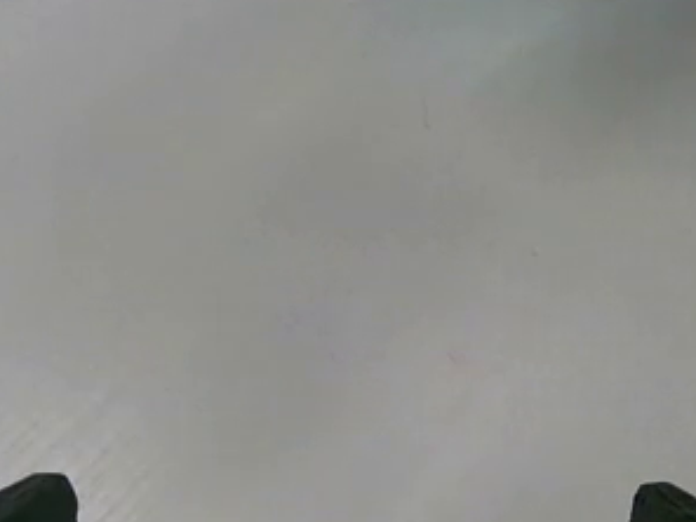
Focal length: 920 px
The depth at the spot at pixel 579,19 is 40.6 cm.
Along the camera's viewing axis, the spot at pixel 22,506 is 12.8 cm out.
The photo places the spot at pixel 255,64 at a depth of 39.2 cm.
